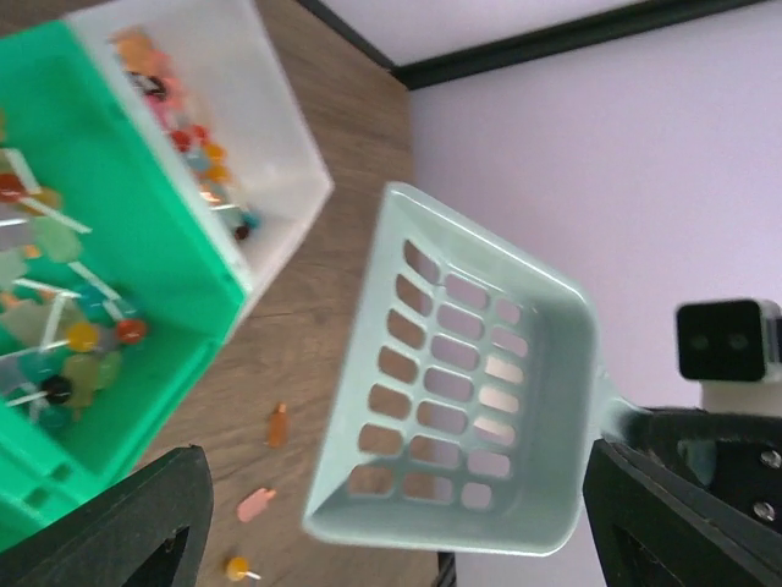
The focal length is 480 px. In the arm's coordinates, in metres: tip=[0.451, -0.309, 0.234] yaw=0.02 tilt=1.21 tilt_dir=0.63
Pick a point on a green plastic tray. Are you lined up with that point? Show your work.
Green plastic tray: pixel (82, 147)
Where the gripper would land, going straight down: (9, 431)
Gap right in the picture ≈ 0.031 m
Gap up in the picture ≈ 0.116 m
Picture right, in the arm's axes = (cos(yaw), sin(yaw)) = (cos(0.02), sin(0.02)) = (1.000, 0.020)
Picture up, in the arm's axes = (-sin(yaw), cos(yaw)) = (-0.020, 1.000)
Move = gap right × picture right + gap up × picture up = 0.031 × (1.000, 0.020) + 0.116 × (-0.020, 1.000) = (0.029, 0.117) m
Target = tip + move = (0.451, -0.309) + (0.029, 0.117) = (0.480, -0.192) m
Distance to move = √(0.029² + 0.117²) = 0.121 m
Lined up (within 0.02 m)? 0.121 ≥ 0.02, so no
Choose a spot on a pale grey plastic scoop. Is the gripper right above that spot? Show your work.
Pale grey plastic scoop: pixel (501, 398)
Where the gripper would land, going straight down: (9, 431)
Gap right in the picture ≈ 0.079 m
Gap up in the picture ≈ 0.008 m
Picture right, in the arm's axes = (cos(yaw), sin(yaw)) = (cos(0.02), sin(0.02)) = (1.000, 0.020)
Picture up, in the arm's axes = (-sin(yaw), cos(yaw)) = (-0.020, 1.000)
Move = gap right × picture right + gap up × picture up = 0.079 × (1.000, 0.020) + 0.008 × (-0.020, 1.000) = (0.079, 0.010) m
Target = tip + move = (0.451, -0.309) + (0.079, 0.010) = (0.530, -0.299) m
Distance to move = √(0.079² + 0.010²) = 0.080 m
Lined up (within 0.02 m)? 0.080 ≥ 0.02, so no
